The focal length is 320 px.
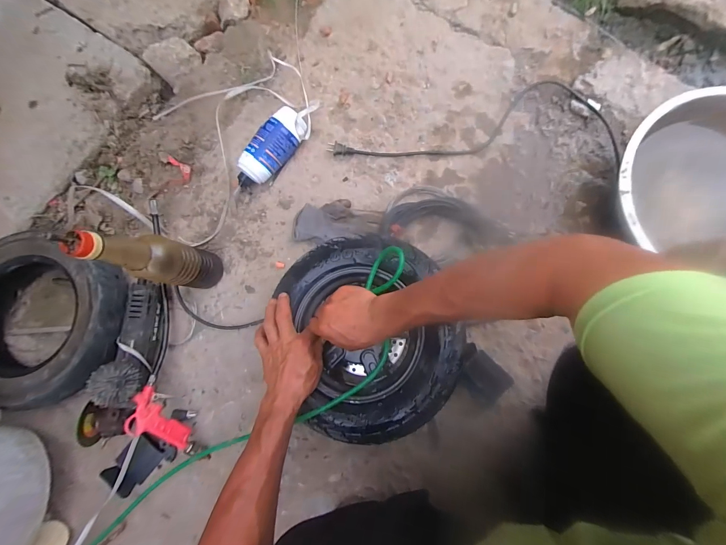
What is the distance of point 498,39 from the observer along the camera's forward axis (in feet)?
2.353

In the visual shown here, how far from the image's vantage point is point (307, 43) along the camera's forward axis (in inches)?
28.42

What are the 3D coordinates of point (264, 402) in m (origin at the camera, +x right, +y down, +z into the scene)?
(-0.145, 0.190, 0.465)

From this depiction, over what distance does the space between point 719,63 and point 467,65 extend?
0.590m

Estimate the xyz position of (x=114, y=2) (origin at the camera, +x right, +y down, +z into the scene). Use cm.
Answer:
(-57.7, -62.5, 73.6)

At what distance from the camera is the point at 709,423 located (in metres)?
0.156

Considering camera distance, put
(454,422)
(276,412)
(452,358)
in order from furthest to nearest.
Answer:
(454,422) → (452,358) → (276,412)

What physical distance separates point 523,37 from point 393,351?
2.452 ft

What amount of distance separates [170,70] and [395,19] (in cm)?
52.9

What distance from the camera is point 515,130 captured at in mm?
669

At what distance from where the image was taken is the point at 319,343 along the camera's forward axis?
538 mm

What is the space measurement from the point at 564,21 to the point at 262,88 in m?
0.693

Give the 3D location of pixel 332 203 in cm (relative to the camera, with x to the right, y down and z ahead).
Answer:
(-6.1, -13.9, 64.1)

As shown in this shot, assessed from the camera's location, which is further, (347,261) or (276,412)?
(347,261)

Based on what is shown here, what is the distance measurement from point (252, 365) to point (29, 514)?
1.425ft

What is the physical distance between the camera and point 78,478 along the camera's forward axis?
0.645 m

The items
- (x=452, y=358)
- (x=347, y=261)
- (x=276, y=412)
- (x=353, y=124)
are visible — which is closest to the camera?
(x=276, y=412)

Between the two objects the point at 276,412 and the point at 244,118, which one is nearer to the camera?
the point at 276,412

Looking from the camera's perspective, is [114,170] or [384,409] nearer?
[384,409]

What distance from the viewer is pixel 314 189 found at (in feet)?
2.208

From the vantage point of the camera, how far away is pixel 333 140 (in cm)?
68.9

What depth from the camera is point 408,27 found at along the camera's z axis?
0.722m

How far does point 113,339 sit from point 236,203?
351 millimetres
